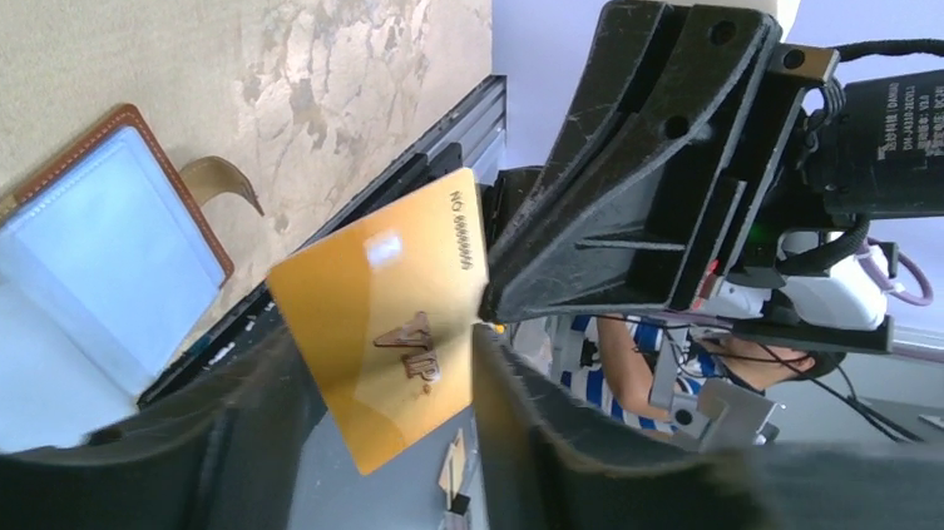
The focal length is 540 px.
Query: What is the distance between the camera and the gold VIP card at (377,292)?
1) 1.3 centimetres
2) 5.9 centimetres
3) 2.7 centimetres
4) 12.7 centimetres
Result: 4
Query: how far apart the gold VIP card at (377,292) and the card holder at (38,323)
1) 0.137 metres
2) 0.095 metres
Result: 1
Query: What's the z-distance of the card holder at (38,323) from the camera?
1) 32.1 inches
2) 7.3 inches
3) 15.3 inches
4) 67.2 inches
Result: 2
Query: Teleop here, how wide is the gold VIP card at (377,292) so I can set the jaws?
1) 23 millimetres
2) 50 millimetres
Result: 2
